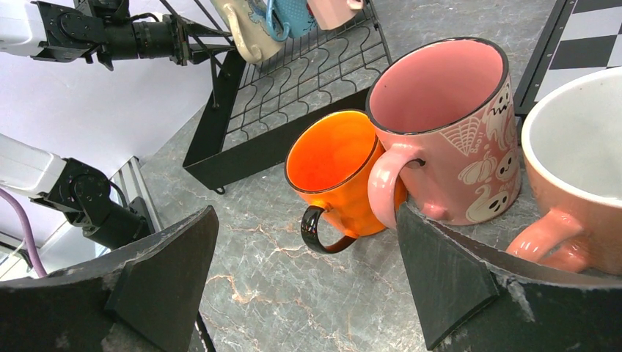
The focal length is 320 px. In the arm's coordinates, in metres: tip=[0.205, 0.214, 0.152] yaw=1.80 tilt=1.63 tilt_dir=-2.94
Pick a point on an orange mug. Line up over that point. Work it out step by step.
Orange mug: at (335, 152)
Going straight down, the gripper lands at: (400, 311)
Offset right in the picture ≈ -0.018 m
Offset up in the picture ≈ 0.133 m
Picture right, in the arm's axes = (cos(yaw), sin(yaw)) = (cos(1.80), sin(1.80)) = (-0.227, 0.974)
Picture up, in the arm's axes = (-sin(yaw), cos(yaw)) = (-0.974, -0.227)
Move = offset right × picture right + offset up × picture up = -0.018 × (-0.227, 0.974) + 0.133 × (-0.974, -0.227) = (-0.125, -0.048) m
Goal = tip + move = (0.205, 0.214) + (-0.125, -0.048) = (0.080, 0.166) m
Length of the move = √((-0.125)² + (-0.048)²) = 0.134 m
Lined up to begin with (within 0.02 m)? 0.134 ≥ 0.02, so no
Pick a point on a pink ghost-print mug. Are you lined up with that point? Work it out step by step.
Pink ghost-print mug: at (439, 97)
Going straight down, the gripper lands at: (400, 311)
Offset right in the picture ≈ 0.081 m
Offset up in the picture ≈ 0.120 m
Picture right, in the arm's axes = (cos(yaw), sin(yaw)) = (cos(1.80), sin(1.80)) = (-0.227, 0.974)
Picture up, in the arm's axes = (-sin(yaw), cos(yaw)) = (-0.974, -0.227)
Move = offset right × picture right + offset up × picture up = 0.081 × (-0.227, 0.974) + 0.120 × (-0.974, -0.227) = (-0.135, 0.052) m
Goal = tip + move = (0.205, 0.214) + (-0.135, 0.052) = (0.070, 0.266) m
Length of the move = √((-0.135)² + 0.052²) = 0.145 m
Lined up (within 0.02 m)? 0.145 ≥ 0.02, so no
